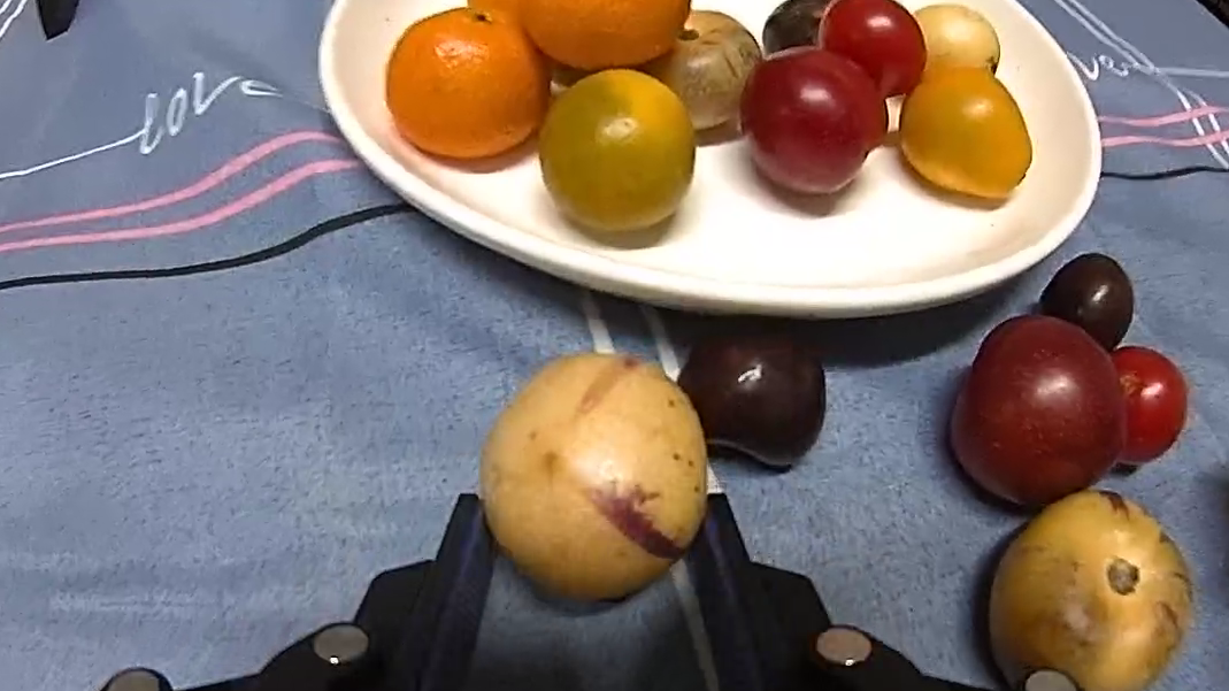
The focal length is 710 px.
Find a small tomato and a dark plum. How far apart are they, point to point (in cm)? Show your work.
Small tomato: at (1149, 400), depth ≈ 12.7 cm
Dark plum: at (753, 394), depth ≈ 13.3 cm
Offset across the image ≈ 10.0 cm
Depth offset = 13.3 − 12.7 = 0.6 cm
Straight-line distance = √(offset across the image² + depth offset²) = √(10.0² + 0.6²) = 10.0 cm
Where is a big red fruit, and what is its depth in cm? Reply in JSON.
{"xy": [1036, 407], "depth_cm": 11.9}
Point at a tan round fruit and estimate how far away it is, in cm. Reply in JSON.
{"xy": [1092, 597], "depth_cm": 9.8}
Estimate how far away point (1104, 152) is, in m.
0.22
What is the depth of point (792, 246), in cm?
17.9
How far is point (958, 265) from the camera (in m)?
0.17
